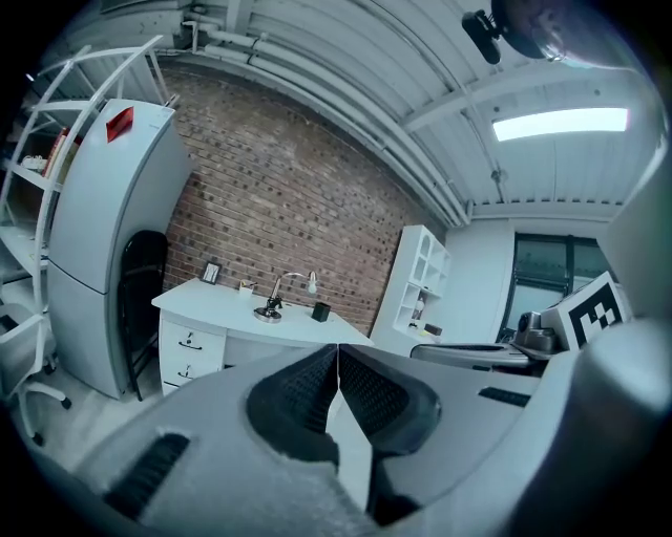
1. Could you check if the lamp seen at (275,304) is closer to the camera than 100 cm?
Yes
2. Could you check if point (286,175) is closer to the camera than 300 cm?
Yes
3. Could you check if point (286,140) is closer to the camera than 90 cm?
No
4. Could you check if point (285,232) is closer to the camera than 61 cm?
No
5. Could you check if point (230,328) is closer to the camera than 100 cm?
Yes
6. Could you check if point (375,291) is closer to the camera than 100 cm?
No
